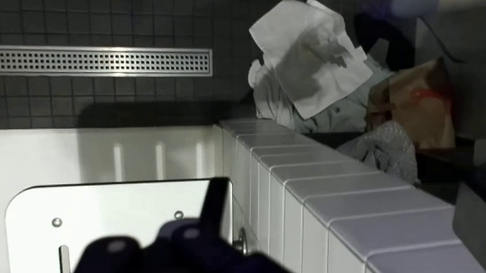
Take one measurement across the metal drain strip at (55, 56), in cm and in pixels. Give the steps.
Physical span ≈ 7.1 cm
Endpoints: (55, 46), (55, 75)
Span in pixels = 75 − 46 = 29 px
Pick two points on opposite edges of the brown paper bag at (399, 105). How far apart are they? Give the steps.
Physical span ≈ 21.0 cm
Endpoints: (367, 108), (451, 102)
Span in pixels = √((451 − 367)² + (108 − 102)²) = 84 px
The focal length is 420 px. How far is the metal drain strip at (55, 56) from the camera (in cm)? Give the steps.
Distance = focal length × physical span / span in pixels = 420 × 7.1 / 29 = 102.8 cm
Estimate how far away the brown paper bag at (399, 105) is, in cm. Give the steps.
Distance = focal length × physical span / span in pixels = 420 × 21.0 / 84 = 105.0 cm
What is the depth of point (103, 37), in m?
1.051
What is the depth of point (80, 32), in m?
1.035
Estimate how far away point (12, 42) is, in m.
1.000
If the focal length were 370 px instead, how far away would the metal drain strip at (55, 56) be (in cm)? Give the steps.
Distance = focal length × physical span / span in pixels = 370 × 7.1 / 29 = 90.6 cm
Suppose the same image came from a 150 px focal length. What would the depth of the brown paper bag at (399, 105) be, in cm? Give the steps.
Distance = focal length × physical span / span in pixels = 150 × 21.0 / 84 = 37.5 cm
